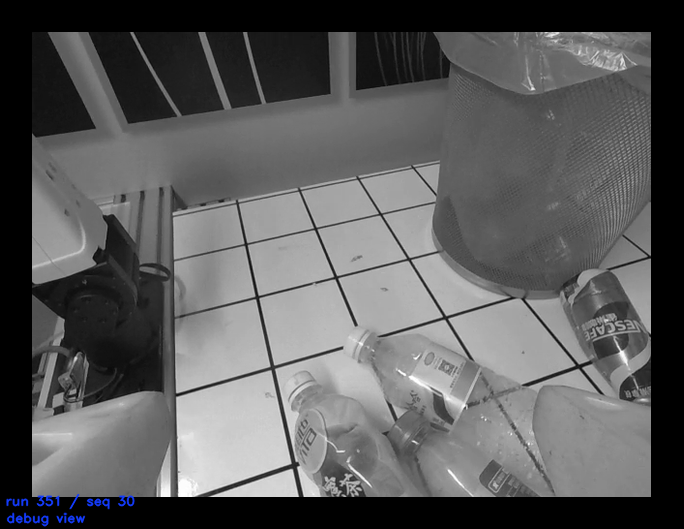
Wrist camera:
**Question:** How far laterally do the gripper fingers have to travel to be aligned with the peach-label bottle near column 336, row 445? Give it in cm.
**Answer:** 0.6 cm left

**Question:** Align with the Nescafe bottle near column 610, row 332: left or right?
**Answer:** right

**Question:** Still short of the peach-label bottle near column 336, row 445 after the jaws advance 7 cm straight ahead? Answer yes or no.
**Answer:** yes

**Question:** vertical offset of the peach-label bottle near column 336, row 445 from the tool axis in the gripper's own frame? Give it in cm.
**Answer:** 16.8 cm down

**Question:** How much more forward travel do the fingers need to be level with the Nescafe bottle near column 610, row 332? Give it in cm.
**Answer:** around 22.6 cm

